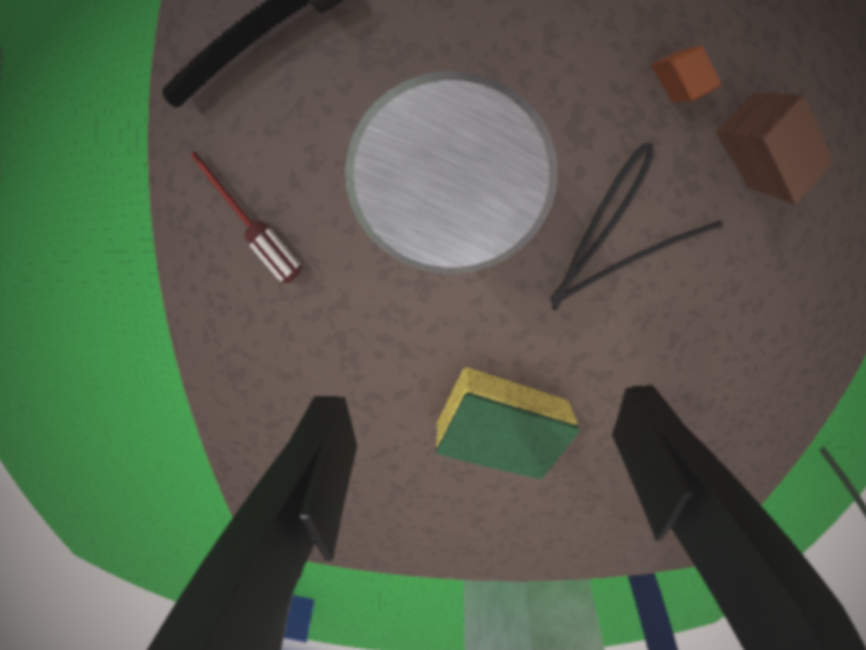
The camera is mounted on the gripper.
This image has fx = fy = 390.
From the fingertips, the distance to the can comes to 3 inches.
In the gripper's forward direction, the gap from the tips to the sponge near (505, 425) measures 5 inches.
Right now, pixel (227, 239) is 9 inches from the gripper tips.
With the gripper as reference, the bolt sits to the left.
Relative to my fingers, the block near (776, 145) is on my right.
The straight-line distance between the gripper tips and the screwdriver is 8 inches.
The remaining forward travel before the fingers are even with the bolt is 5 inches.
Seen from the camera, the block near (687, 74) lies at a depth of 6 inches.
